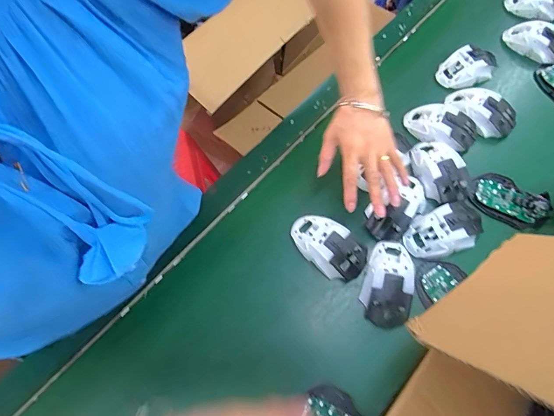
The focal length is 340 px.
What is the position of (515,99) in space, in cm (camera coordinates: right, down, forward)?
(44.7, -20.3, 60.5)

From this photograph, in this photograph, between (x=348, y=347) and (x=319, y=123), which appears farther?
(x=319, y=123)

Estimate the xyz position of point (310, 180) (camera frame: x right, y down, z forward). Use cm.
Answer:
(5.9, -4.7, 57.7)

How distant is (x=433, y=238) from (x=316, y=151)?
0.240 m

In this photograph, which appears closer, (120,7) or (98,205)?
(120,7)

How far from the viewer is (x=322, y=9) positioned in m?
0.397

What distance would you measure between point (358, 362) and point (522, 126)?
52.0 cm

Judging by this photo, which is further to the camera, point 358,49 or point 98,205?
point 358,49

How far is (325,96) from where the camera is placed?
2.034 feet

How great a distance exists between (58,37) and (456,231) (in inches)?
18.21

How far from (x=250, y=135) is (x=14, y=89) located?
33.88 inches

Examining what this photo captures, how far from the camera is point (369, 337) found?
430 millimetres

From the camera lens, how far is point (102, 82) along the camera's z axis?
204mm

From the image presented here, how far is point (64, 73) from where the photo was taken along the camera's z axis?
0.617ft

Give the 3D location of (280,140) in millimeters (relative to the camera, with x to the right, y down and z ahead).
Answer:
(9, -115, 584)

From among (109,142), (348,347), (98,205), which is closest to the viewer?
(109,142)

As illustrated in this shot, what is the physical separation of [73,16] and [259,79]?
3.716ft

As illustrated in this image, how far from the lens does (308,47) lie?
1.401 metres

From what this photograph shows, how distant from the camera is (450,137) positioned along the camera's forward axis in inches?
20.70

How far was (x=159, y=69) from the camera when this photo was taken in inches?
9.01

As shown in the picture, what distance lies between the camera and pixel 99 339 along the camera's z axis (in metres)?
0.472

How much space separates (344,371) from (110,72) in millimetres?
400

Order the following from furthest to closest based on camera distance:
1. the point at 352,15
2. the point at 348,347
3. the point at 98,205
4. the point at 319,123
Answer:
the point at 319,123 > the point at 348,347 > the point at 352,15 > the point at 98,205
